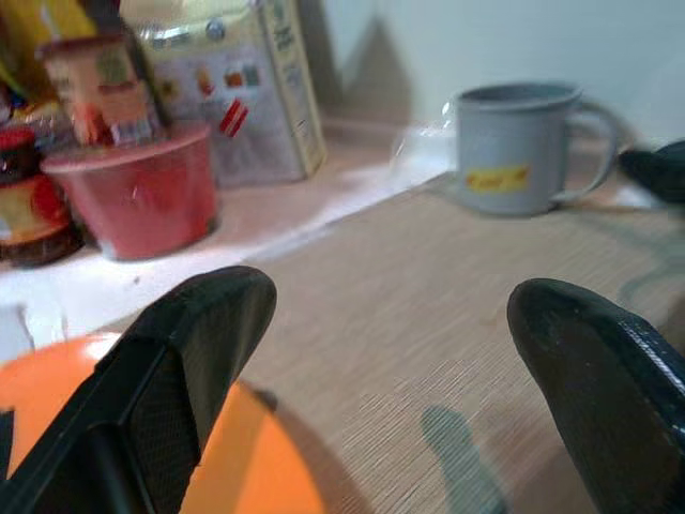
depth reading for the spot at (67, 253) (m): 0.370
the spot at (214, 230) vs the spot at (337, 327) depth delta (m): 0.148
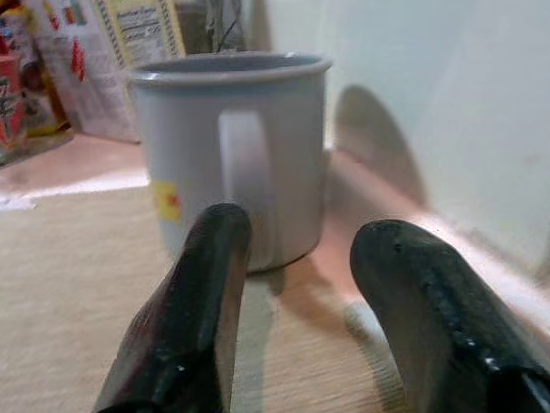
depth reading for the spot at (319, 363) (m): 0.118
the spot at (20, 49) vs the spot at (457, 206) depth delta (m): 0.275
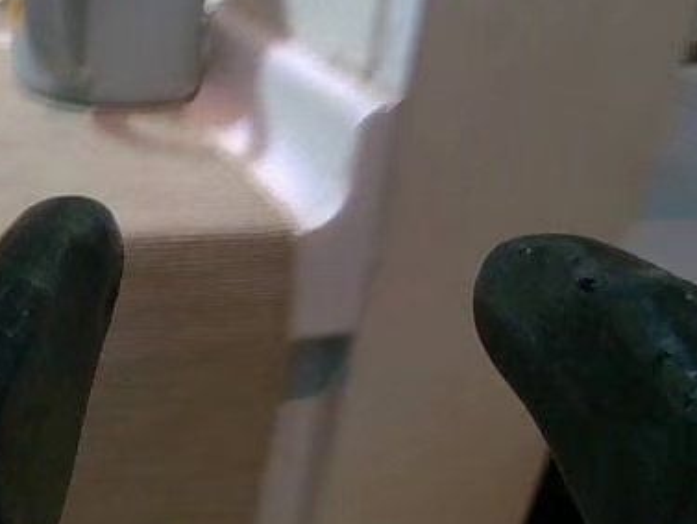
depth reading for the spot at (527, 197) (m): 0.234
